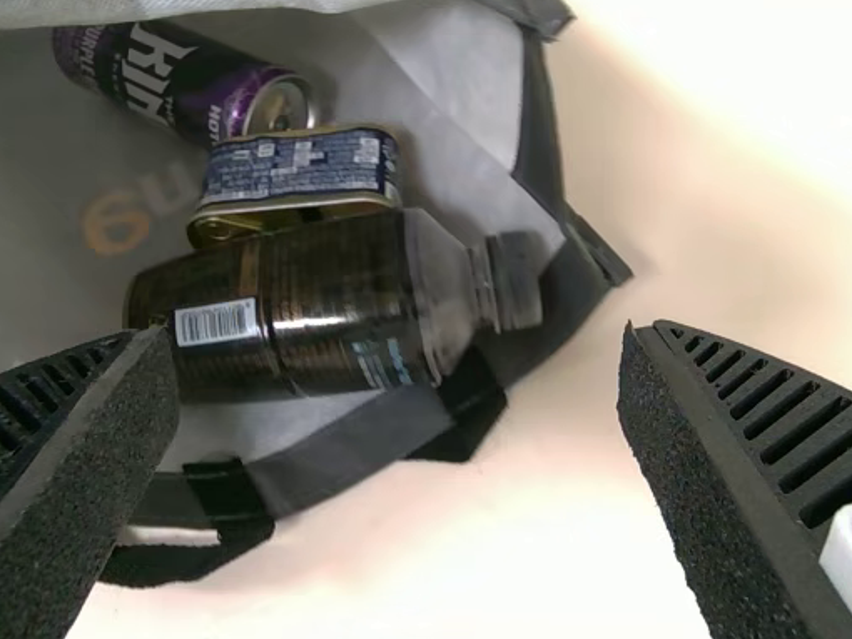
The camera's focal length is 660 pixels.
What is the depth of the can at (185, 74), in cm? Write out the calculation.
True size ≈ 4.8 cm
Edges: (166, 125), (199, 37)
Size in pixels = √((199 − 166)² + (125 − 37)²) = 94 px
Depth = focal length × true size ÷ size in pixels = 660 × 4.8 ÷ 94 = 33.7 cm
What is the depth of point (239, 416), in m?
0.29
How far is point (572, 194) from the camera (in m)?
0.33
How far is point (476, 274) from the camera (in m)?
0.26
